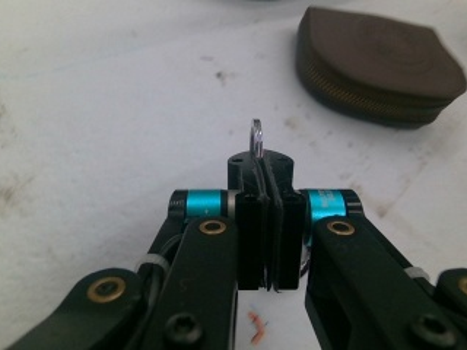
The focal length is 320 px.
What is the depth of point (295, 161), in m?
0.171
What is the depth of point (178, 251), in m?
0.066
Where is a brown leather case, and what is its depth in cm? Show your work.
Position in the image: (380, 70)
Opposite edges: (298, 52), (465, 89)
Size in the image = sqrt((465 - 298)^2 + (89 - 52)^2) = 171 px
Real size ≈ 10.6 cm
Distance from the camera = focal length * real size / size in the image = 320 * 10.6 / 171 = 19.8 cm
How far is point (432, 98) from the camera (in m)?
0.188
